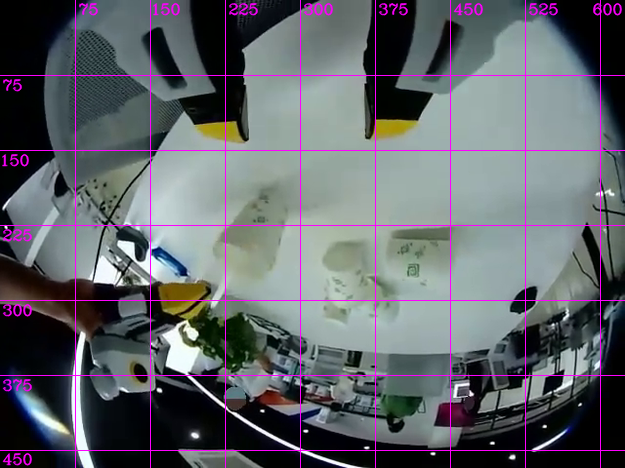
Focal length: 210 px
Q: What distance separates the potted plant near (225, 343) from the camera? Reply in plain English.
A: The potted plant near (225, 343) is at a depth of 64.0 cm.
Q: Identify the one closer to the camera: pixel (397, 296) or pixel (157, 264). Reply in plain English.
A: Comparing pixel (397, 296) and pixel (157, 264), the smaller distance from the camera belongs to pixel (397, 296).
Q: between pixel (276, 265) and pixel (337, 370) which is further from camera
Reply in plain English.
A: Of pixel (276, 265) and pixel (337, 370), the one farther from the camera is pixel (337, 370).
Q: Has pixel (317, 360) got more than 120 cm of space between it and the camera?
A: Yes
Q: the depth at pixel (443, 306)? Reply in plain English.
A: Looking through the camera, pixel (443, 306) is about 37.8 cm away.
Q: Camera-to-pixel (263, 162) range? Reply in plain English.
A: From the lens, pixel (263, 162) is about 23.5 cm away.
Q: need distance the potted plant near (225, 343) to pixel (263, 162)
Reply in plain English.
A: The distance from the potted plant near (225, 343) to pixel (263, 162) is 68.1 cm.
